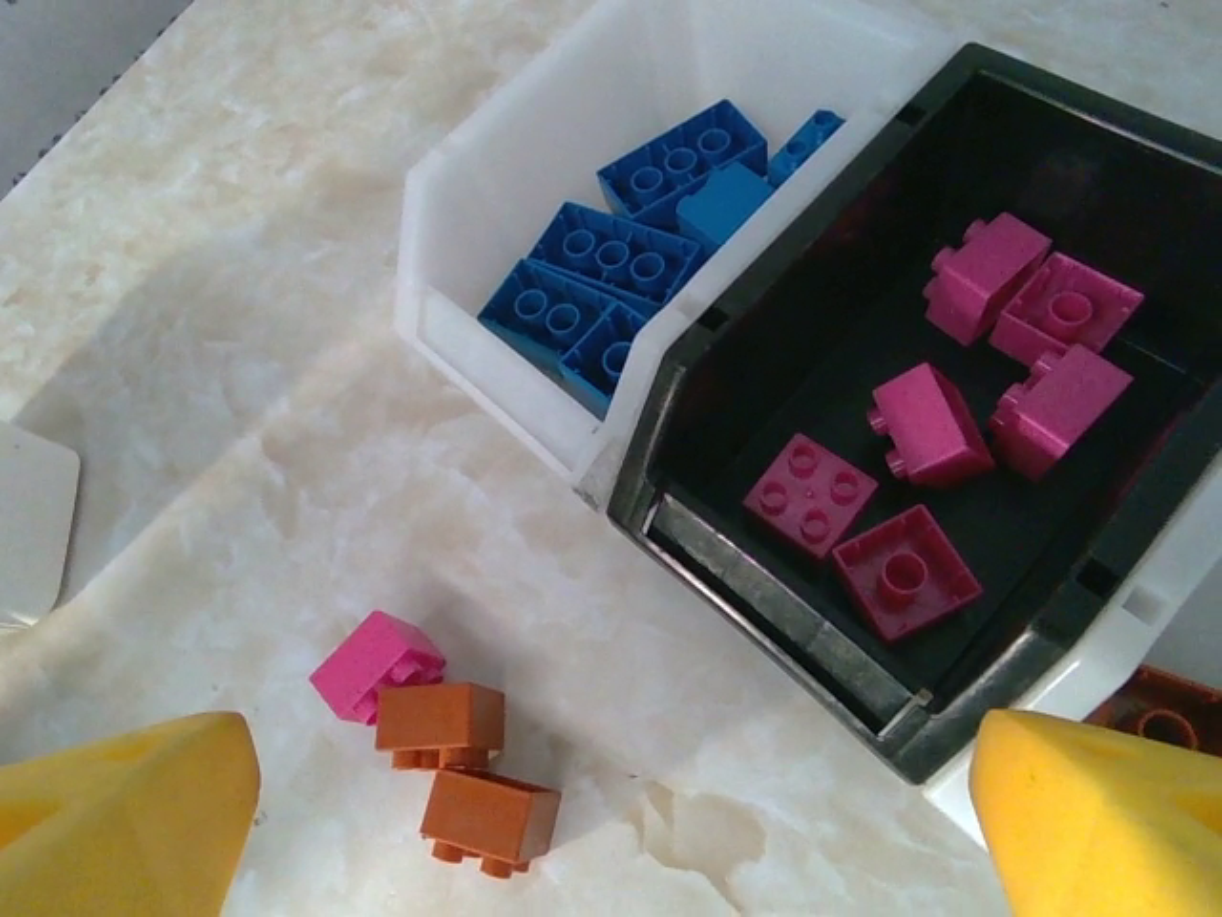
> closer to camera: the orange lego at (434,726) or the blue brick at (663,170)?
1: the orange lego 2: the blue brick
1
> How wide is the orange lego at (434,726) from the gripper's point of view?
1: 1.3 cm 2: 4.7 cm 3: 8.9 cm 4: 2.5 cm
4
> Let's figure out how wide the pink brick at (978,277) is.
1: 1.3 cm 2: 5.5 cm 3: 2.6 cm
3
